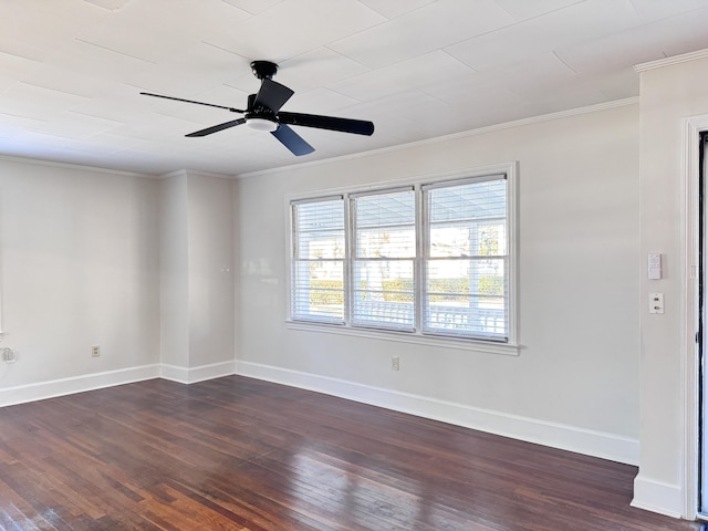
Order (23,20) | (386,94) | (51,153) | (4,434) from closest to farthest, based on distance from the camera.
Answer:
(23,20) → (386,94) → (4,434) → (51,153)

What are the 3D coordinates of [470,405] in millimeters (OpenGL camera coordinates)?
(984, -1179, -4102)

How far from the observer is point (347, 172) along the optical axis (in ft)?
16.4

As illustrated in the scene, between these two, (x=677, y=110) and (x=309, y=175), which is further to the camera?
(x=309, y=175)

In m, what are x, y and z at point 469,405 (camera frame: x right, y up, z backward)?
(0.98, -1.18, -4.11)

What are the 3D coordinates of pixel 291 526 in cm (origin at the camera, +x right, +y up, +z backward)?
(-33, -137, -256)

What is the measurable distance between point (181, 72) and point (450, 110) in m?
1.84

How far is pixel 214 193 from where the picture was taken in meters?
5.95

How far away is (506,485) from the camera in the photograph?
303 cm

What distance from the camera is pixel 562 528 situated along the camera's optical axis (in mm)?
2525

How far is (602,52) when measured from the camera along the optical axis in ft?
8.39

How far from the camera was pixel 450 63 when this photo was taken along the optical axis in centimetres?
268

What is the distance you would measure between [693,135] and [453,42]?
1.39m

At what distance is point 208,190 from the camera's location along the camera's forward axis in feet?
19.3

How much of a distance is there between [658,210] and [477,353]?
1.85 m

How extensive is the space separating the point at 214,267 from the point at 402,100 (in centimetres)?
353

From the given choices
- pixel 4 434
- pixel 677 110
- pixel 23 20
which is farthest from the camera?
pixel 4 434

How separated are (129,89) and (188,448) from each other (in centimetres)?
257

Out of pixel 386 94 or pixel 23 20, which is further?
pixel 386 94

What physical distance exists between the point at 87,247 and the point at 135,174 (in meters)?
1.04

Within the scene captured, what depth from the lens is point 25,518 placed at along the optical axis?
267 cm

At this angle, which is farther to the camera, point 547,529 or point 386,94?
point 386,94

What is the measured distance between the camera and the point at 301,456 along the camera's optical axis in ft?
11.5
